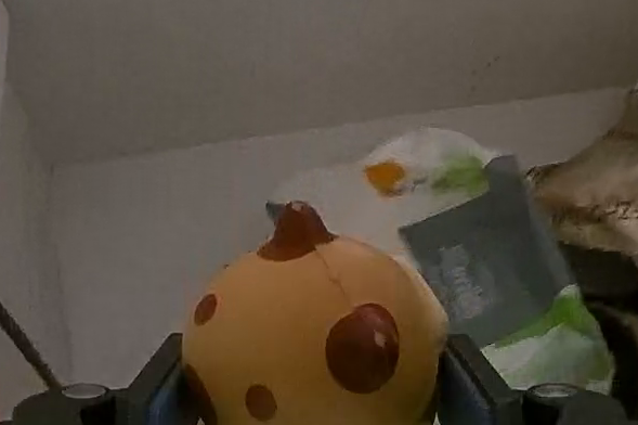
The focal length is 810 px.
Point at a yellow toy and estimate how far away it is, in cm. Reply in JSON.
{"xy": [311, 348], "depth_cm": 11.4}
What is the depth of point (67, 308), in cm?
27.4
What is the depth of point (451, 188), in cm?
23.3
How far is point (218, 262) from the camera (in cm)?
28.7
